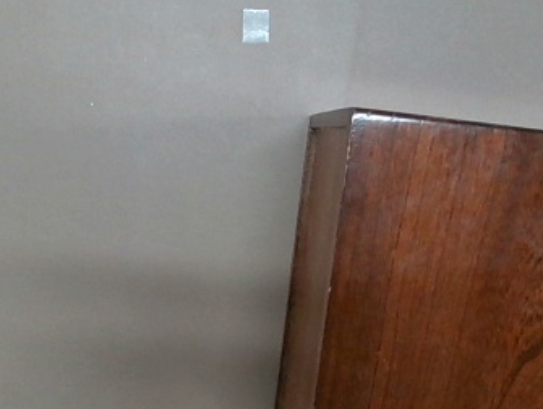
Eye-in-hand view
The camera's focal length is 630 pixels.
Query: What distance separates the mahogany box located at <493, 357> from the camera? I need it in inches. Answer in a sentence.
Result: In camera coordinates, the mahogany box located at <493, 357> has a depth of 16.0 in.
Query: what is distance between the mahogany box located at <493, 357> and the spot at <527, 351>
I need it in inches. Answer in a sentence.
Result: In the real scene, the mahogany box located at <493, 357> and the spot at <527, 351> are separated by 0.9 in, point to point.
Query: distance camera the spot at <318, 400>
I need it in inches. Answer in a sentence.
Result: The range from the camera to the spot at <318, 400> is 15.8 in.
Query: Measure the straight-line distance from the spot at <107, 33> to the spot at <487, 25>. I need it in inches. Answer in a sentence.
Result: A string stretched from the spot at <107, 33> to the spot at <487, 25> would measure 13.8 in.
